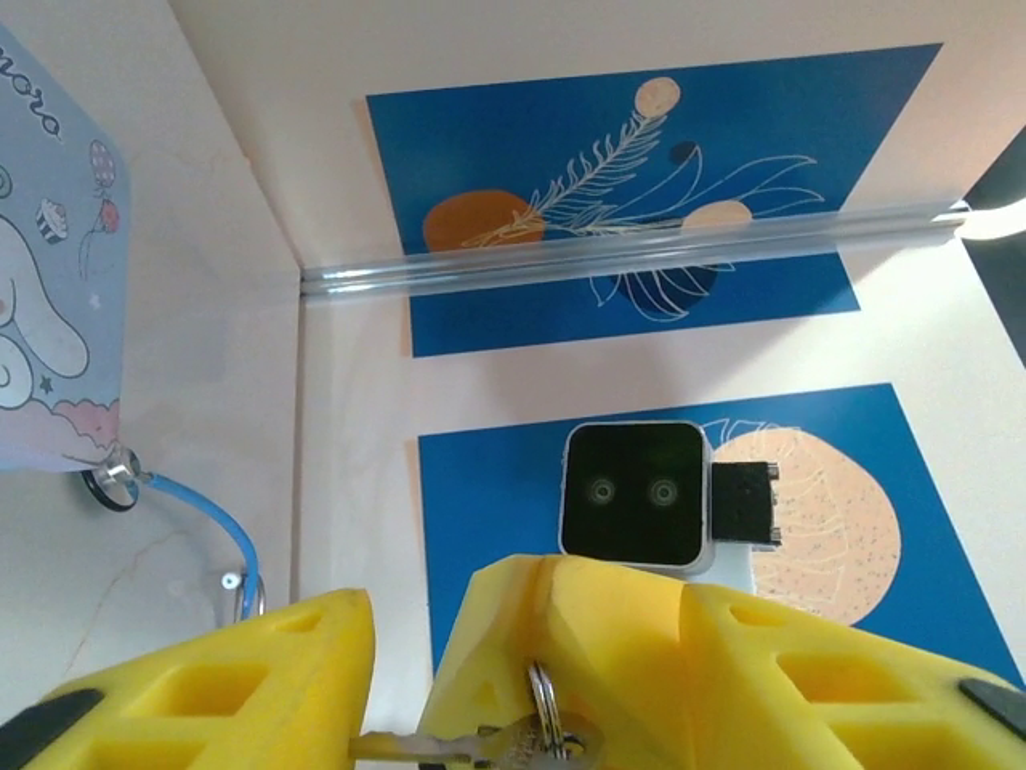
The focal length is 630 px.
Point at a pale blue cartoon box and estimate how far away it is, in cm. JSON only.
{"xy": [61, 169], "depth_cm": 21.1}
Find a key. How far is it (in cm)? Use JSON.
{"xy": [510, 746], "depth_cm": 9.0}
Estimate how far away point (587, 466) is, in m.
0.19
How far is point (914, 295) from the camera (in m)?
0.88
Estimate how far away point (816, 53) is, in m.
0.67
